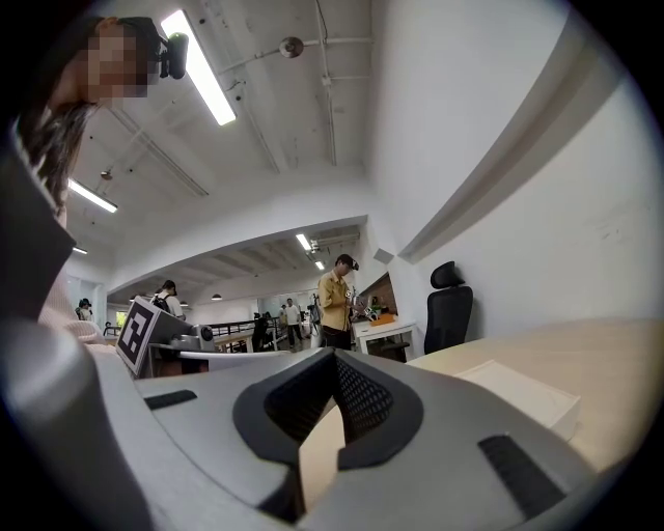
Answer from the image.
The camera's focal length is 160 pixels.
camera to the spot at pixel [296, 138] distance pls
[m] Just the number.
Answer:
2.00
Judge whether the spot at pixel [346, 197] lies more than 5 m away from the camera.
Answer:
No
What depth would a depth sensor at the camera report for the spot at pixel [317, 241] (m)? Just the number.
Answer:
4.60
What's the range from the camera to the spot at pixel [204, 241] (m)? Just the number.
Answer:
2.23
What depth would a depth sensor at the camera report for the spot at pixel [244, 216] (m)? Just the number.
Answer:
2.29
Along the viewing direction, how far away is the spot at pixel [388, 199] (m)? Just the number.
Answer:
1.76
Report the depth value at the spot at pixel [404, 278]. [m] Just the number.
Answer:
1.81
